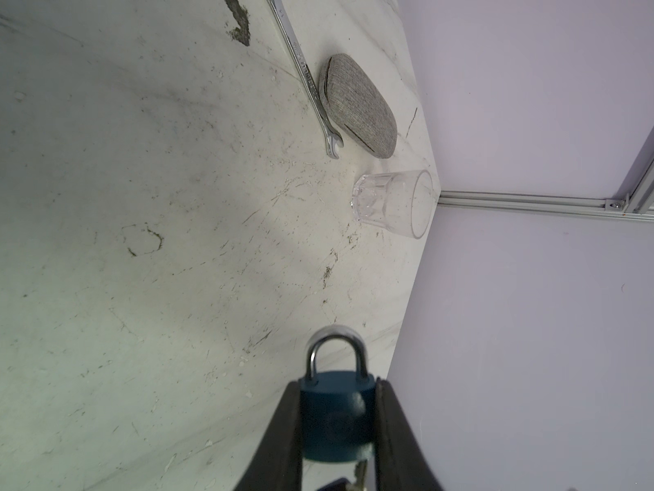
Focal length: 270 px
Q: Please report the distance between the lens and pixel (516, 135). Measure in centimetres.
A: 52.7 cm
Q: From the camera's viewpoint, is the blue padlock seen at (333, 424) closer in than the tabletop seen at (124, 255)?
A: yes
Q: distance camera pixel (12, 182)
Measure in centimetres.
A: 13.9 cm
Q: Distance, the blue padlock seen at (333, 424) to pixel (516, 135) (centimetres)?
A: 63.3 cm
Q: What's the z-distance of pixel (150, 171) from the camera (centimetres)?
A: 18.3 cm
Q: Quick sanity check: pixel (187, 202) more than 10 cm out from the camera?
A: yes
